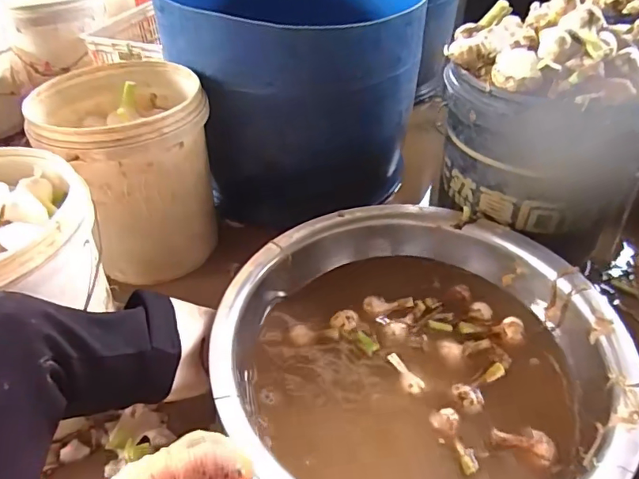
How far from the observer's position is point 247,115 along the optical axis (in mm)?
1011

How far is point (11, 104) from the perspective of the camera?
4.762 feet

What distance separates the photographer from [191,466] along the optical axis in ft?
1.219

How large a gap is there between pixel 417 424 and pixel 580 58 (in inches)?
23.21

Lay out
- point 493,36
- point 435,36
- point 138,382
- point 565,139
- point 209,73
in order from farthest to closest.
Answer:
point 435,36
point 209,73
point 493,36
point 565,139
point 138,382

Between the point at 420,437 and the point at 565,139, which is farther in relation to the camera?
the point at 565,139

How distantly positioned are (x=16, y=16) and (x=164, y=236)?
1.032 m

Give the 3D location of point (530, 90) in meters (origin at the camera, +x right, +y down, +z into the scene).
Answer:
(0.324, -0.229, 0.756)

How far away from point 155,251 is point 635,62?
87.7cm

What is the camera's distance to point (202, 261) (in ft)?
3.686

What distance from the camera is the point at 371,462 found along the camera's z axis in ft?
2.174

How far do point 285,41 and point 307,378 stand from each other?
0.605 meters

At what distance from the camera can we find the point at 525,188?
0.847 meters

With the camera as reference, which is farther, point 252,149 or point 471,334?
point 252,149

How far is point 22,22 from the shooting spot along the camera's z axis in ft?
4.730

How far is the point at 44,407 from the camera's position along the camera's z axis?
497 mm

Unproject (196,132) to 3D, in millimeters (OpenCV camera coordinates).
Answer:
(-231, -201, 905)

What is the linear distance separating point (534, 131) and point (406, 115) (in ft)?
1.326

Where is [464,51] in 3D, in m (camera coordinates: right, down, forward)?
(0.247, -0.321, 0.829)

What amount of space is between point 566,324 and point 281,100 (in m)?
0.659

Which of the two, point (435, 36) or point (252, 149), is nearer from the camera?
point (252, 149)

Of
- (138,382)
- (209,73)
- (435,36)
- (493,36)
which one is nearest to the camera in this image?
(138,382)

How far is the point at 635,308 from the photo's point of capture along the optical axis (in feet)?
3.237
